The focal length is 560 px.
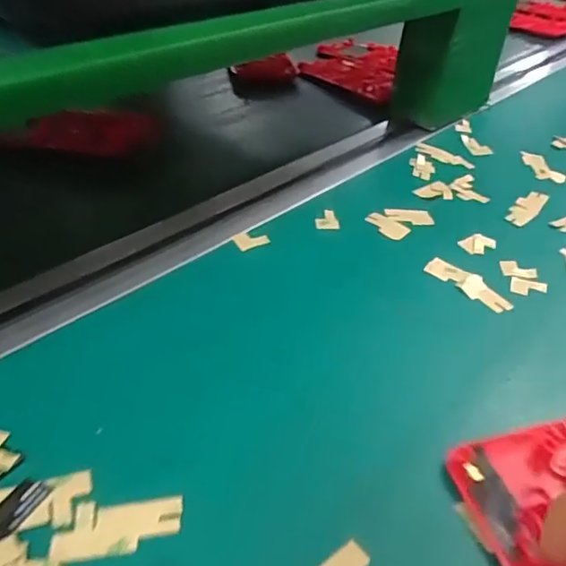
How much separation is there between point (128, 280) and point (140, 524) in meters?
0.128

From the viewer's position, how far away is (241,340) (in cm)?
27.0

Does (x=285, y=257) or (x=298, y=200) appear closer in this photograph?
(x=285, y=257)

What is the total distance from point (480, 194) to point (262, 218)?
0.150 m

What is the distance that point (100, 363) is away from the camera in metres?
0.236

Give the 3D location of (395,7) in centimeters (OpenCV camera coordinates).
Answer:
(6.4, -15.8, 31.8)

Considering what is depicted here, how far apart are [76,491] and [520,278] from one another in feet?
0.791

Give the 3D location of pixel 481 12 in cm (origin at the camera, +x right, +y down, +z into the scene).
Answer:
(14.0, -19.0, 39.1)

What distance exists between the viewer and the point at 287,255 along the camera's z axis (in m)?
0.309

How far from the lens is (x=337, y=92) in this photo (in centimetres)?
49.7

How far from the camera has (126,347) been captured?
24.6 centimetres

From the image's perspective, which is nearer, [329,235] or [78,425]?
[78,425]

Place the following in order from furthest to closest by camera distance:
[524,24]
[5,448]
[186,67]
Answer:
[524,24], [186,67], [5,448]

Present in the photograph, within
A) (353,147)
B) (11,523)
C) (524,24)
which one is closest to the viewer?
(11,523)

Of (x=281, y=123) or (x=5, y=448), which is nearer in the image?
(x=5, y=448)

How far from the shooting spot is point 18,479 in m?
0.190

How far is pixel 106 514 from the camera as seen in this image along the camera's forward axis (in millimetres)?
184

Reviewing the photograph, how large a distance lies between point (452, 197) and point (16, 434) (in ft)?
0.939

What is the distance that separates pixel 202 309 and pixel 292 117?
0.887 feet

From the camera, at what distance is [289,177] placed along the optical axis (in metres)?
0.363

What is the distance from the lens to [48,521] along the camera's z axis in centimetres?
18.0

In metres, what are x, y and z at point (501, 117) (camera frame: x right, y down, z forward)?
(0.185, -0.140, 0.472)

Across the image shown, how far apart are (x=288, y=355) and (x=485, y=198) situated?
0.180m
